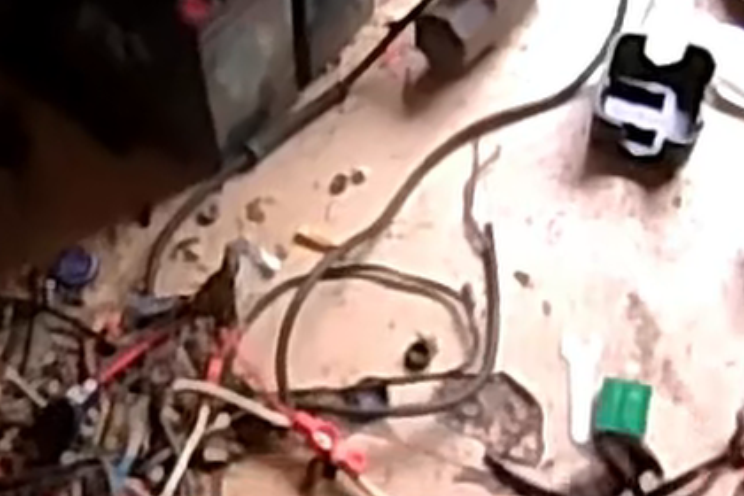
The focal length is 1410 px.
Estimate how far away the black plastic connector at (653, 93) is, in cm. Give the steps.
Edges: (690, 43), (660, 170)
Physical span ≈ 8.8 cm
Span in the image = sqrt((690 - 660)^2 + (170 - 43)^2) = 130 px
Distance = focal length * physical span / span in the image = 1410 * 8.8 / 130 = 95.4 cm
